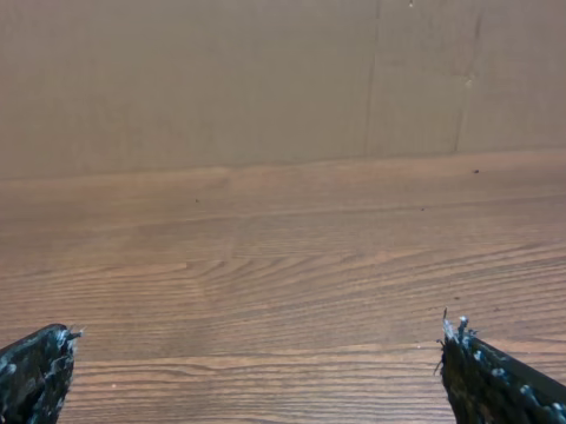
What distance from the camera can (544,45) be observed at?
1.858 ft

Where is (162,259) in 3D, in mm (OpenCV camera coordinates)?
(-131, 52, 408)

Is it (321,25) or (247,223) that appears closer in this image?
(247,223)

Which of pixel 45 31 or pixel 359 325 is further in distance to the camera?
pixel 45 31

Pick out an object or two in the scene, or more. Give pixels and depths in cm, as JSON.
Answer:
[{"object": "brown panel", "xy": [179, 81], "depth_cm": 55.6}]

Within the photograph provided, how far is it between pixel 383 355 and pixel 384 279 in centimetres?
8.9

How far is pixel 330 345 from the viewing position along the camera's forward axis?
0.304 meters

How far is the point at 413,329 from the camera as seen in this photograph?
317 mm

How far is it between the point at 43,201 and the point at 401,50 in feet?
1.842

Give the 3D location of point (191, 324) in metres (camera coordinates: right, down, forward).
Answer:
(-0.079, 0.097, 0.327)

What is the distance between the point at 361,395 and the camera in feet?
0.874

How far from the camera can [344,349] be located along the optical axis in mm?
300

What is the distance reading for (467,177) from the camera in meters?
0.552

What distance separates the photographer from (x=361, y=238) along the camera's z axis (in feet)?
1.417

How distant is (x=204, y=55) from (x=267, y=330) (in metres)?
0.404

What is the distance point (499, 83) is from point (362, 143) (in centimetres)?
21.7

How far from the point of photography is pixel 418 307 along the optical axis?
336 mm
